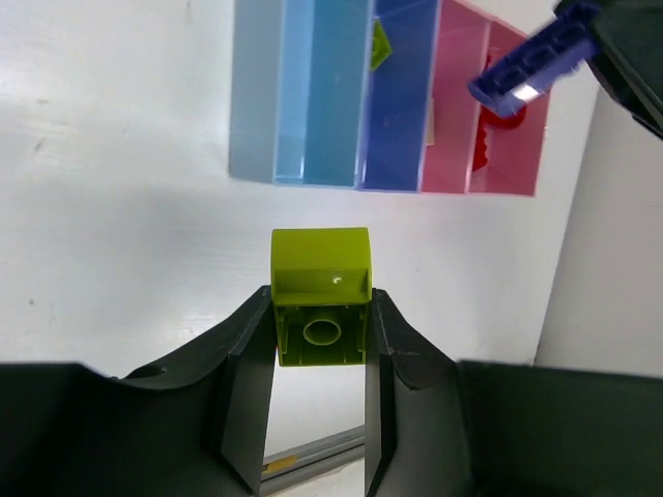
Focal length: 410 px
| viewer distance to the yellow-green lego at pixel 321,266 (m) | 0.127 |
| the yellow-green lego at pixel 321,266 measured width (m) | 0.031 |
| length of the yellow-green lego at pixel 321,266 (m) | 0.049 |
